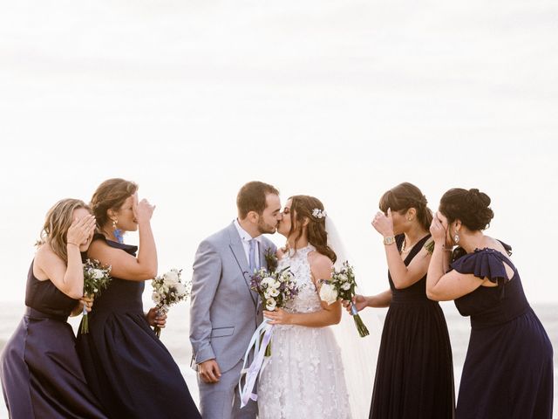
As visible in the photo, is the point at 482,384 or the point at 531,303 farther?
the point at 531,303

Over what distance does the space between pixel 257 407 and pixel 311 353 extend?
0.64 meters

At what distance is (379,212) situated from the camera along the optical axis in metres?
6.36

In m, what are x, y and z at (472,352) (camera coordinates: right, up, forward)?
(1.39, -1.03, 5.74)

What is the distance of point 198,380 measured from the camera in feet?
21.5

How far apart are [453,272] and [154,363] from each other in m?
2.27

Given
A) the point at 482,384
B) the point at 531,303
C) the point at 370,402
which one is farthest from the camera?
the point at 531,303

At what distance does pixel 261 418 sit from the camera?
6383 millimetres

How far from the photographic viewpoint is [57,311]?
5742mm

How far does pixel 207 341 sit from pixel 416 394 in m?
1.68

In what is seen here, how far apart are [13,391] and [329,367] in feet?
7.85

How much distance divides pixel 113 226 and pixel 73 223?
0.51 m

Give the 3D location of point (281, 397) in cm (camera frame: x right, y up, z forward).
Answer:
(2, -149, 633)

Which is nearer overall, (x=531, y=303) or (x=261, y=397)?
(x=261, y=397)

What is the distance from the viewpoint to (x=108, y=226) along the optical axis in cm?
617

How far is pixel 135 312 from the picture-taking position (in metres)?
6.03

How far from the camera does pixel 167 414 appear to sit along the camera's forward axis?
5832mm

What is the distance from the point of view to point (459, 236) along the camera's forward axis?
228 inches

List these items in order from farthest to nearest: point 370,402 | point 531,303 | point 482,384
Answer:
1. point 531,303
2. point 370,402
3. point 482,384

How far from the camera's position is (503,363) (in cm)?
558

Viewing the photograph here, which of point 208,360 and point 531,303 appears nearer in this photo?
point 208,360

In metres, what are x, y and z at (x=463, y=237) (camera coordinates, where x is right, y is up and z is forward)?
(1.34, -0.21, 5.79)

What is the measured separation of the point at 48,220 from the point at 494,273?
10.5ft
